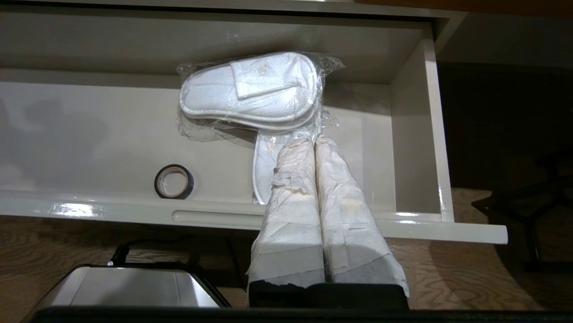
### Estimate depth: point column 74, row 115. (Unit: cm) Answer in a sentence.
The z-distance from the camera to point column 74, row 115 is 50.7 cm.

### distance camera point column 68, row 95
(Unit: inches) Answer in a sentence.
The camera sees point column 68, row 95 at a depth of 20.4 in.

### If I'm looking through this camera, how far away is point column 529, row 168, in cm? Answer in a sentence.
The z-distance from the camera to point column 529, row 168 is 88.1 cm.

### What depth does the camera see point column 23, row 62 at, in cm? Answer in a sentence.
The z-distance from the camera to point column 23, row 62 is 53.4 cm.

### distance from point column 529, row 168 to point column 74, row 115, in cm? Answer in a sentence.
The distance of point column 529, row 168 from point column 74, row 115 is about 119.7 cm.

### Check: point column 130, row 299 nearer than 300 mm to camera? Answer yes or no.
No.

